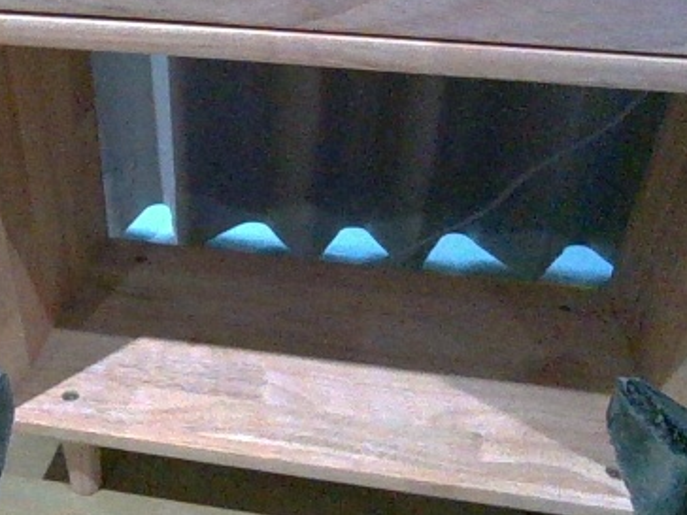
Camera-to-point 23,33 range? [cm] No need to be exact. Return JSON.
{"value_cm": 40}

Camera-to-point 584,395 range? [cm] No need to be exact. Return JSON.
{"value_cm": 69}

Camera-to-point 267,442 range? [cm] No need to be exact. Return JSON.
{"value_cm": 60}

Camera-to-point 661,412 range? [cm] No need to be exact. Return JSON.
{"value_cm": 10}

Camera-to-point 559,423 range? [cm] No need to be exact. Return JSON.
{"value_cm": 65}

